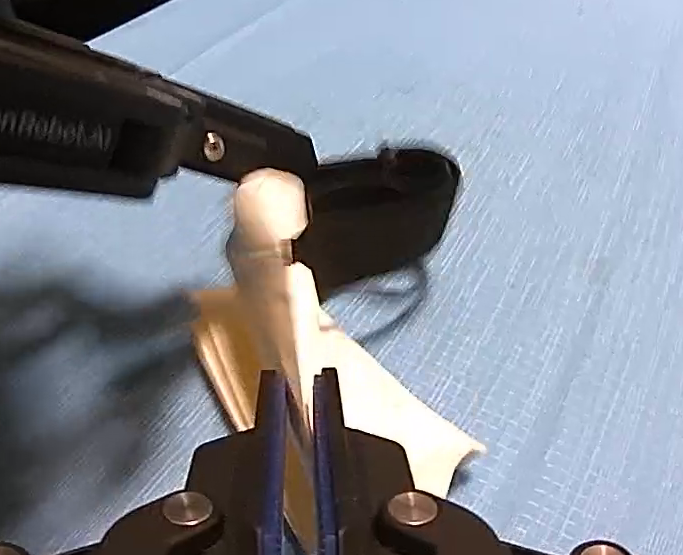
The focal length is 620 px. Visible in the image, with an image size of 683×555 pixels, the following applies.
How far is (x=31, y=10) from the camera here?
18.19 inches

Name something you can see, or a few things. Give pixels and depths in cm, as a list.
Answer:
- crumpled white paper (298, 327): 13.9 cm
- strap (388, 207): 16.0 cm

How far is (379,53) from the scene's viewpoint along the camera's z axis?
29.9cm

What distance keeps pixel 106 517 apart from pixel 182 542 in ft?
0.294

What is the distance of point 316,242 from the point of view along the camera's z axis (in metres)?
0.152

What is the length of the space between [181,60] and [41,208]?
0.119 meters

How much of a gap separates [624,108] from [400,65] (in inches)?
4.48

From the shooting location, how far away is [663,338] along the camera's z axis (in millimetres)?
182

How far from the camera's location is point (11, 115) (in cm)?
7.5

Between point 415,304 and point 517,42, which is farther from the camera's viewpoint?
point 517,42

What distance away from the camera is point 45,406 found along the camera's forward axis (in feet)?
0.550

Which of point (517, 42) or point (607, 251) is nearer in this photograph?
point (607, 251)

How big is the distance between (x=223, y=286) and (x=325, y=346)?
6.0cm

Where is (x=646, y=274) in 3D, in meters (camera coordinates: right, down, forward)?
(0.109, 0.000, 0.199)

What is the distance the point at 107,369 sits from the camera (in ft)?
0.581

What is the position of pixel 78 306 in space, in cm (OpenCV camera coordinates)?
(-8.8, 1.1, 19.3)

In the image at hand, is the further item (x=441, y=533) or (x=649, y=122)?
(x=649, y=122)

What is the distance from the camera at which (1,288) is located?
0.648 ft
